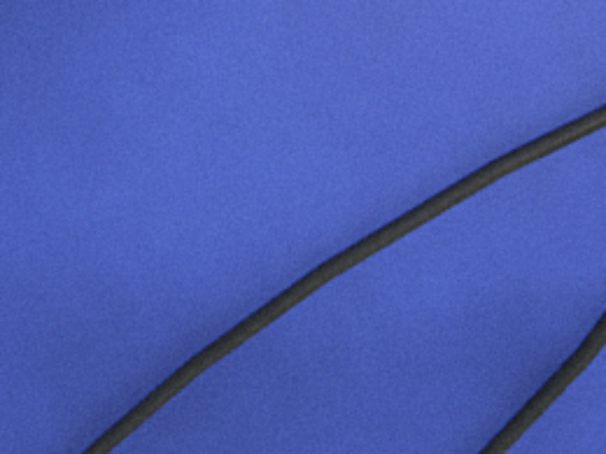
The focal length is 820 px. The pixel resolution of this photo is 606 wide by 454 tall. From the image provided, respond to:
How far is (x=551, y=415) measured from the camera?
0.575 feet

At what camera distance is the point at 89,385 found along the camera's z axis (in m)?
0.174

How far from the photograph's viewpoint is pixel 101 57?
5.71 inches

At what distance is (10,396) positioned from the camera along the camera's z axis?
0.574 feet

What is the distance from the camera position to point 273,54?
14.5cm

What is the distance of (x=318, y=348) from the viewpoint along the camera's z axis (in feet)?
0.556

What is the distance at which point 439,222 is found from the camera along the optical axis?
0.158m
